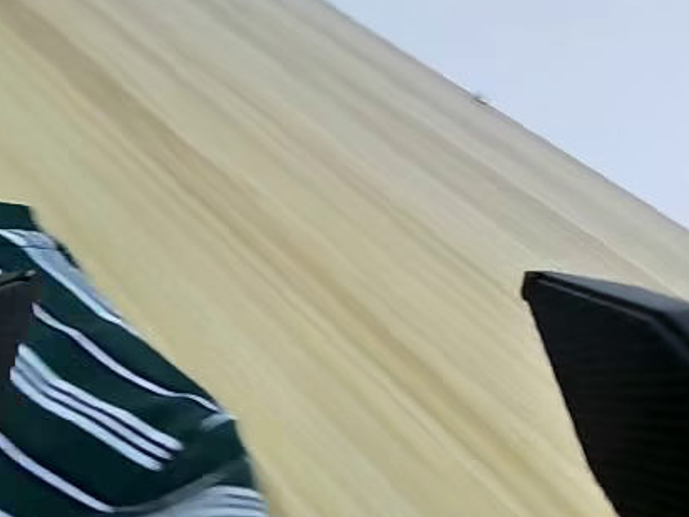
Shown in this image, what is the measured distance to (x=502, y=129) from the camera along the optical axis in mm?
670

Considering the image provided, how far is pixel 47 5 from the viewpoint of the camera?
335 millimetres

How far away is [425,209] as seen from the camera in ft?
1.25

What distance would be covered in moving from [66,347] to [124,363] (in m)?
0.02

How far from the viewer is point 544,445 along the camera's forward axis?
247 millimetres

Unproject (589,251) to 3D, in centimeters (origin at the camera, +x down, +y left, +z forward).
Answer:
(-0.7, -21.1, 47.1)

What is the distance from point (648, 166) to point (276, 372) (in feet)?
2.00

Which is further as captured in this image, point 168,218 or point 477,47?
point 477,47

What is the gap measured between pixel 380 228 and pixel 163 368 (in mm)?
185

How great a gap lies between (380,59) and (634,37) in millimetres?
287

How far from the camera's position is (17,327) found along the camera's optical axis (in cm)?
8.0

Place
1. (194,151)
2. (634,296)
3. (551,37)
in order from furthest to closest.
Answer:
1. (551,37)
2. (194,151)
3. (634,296)

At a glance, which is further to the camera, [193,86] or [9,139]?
[193,86]

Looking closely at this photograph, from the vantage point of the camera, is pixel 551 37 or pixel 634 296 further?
pixel 551 37

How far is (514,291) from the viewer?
0.35 metres

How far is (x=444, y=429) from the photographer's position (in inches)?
8.69

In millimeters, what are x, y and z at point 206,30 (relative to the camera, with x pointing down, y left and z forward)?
(-211, 127, 450)

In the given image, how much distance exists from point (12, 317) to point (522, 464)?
0.21 m

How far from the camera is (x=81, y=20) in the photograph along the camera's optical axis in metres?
0.34

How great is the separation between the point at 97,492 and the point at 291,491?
60 mm

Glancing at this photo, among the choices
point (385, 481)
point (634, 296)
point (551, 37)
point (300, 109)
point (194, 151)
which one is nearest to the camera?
point (634, 296)

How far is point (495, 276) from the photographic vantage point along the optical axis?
1.157 feet

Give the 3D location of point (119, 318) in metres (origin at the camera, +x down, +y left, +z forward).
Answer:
(0.022, 0.081, 0.176)
